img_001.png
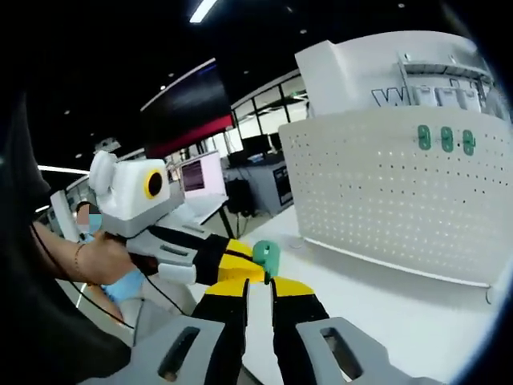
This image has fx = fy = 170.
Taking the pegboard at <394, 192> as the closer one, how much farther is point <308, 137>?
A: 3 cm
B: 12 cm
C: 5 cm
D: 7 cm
B
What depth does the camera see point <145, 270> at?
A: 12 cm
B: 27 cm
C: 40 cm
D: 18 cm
A
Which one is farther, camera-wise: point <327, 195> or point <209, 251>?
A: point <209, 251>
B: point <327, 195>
B
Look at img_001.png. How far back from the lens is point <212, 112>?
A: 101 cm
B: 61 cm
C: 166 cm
B
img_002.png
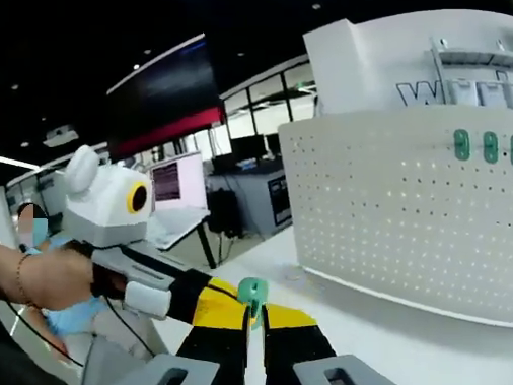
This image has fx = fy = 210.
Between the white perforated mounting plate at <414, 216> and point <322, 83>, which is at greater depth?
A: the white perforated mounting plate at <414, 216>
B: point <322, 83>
B
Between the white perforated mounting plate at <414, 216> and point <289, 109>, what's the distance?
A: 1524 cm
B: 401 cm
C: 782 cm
B
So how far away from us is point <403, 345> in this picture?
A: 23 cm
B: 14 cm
A
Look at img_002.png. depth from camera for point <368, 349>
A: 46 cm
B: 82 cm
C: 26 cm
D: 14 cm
C
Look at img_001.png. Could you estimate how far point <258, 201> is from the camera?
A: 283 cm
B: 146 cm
A
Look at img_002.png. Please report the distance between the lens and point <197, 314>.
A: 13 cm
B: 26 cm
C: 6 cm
A
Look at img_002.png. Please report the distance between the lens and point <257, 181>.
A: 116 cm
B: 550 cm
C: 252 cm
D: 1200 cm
C
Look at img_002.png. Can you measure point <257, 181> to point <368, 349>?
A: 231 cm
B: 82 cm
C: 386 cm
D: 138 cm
A
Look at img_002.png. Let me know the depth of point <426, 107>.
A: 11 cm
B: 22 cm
B
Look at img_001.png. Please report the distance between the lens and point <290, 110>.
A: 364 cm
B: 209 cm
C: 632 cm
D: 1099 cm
A
